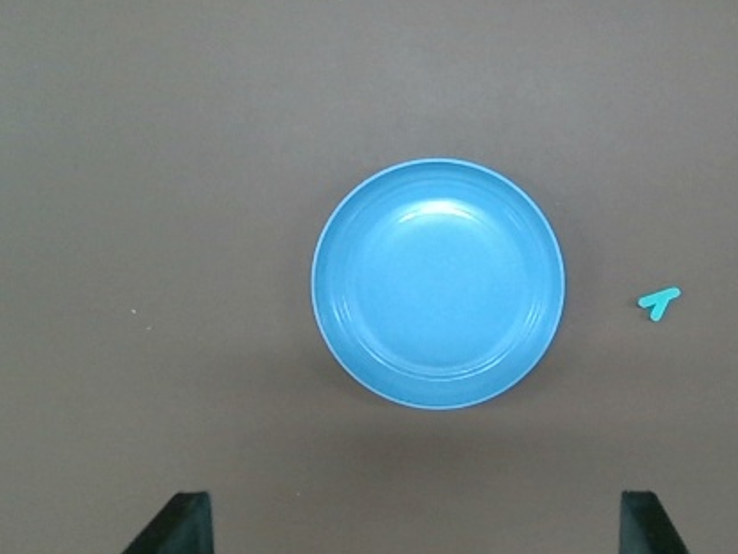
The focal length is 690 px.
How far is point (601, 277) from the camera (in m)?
0.566
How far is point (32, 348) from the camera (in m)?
0.561
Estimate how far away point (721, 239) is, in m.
0.566
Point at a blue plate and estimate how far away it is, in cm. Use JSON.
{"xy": [439, 289], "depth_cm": 55.9}
